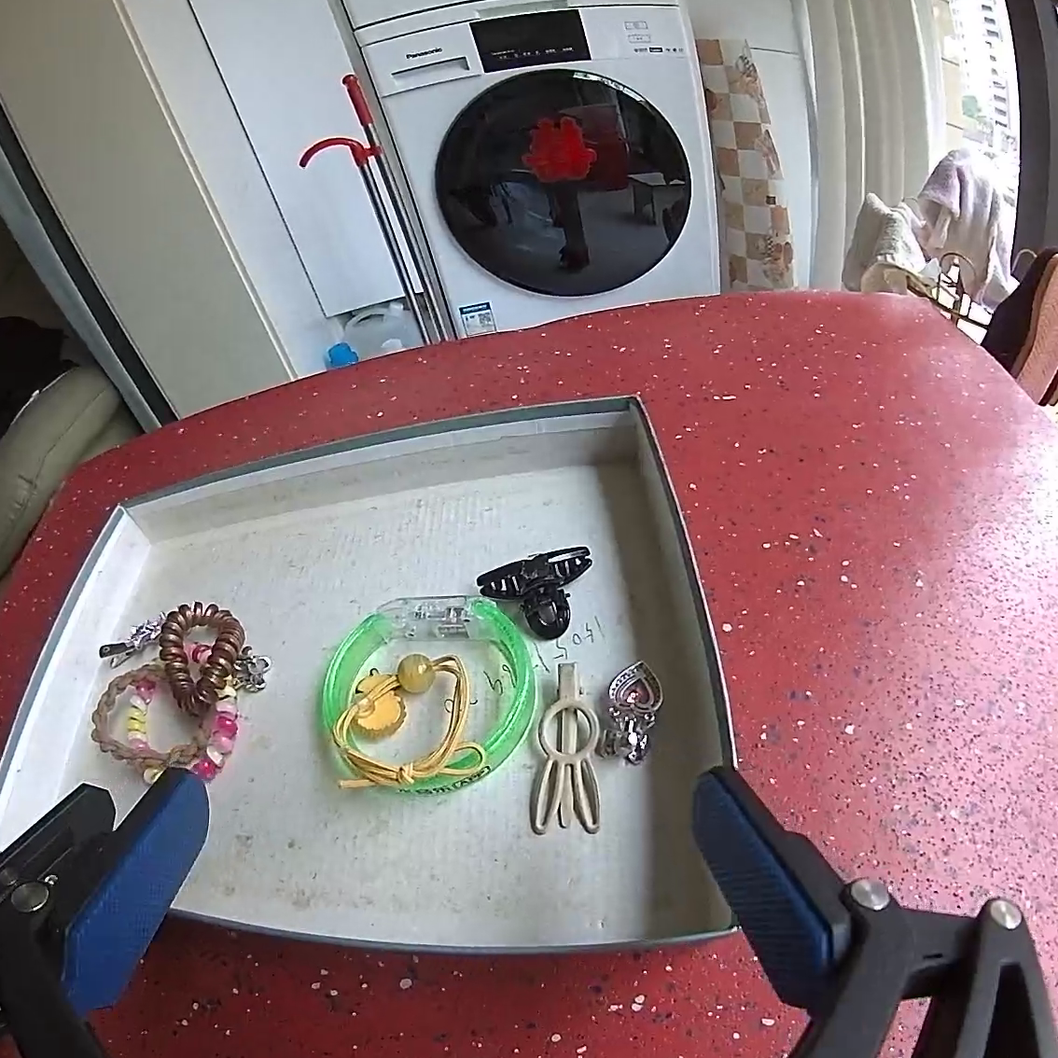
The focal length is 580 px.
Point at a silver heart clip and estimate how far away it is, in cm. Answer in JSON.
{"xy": [636, 711], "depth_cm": 17.4}
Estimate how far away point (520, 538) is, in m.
0.240
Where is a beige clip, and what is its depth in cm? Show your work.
Location: (566, 767)
Edges: (538, 748), (595, 748)
Size in the image = 595 - 538 = 57 px
Real size: about 1.8 cm
Depth = focal length * real size / size in the image = 580 * 1.8 / 57 = 18.3 cm
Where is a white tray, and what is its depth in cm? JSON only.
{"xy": [688, 571], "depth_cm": 17.3}
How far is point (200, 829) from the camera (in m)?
0.104
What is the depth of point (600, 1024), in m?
0.129
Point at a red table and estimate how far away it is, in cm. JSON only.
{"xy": [930, 627], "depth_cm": 16.4}
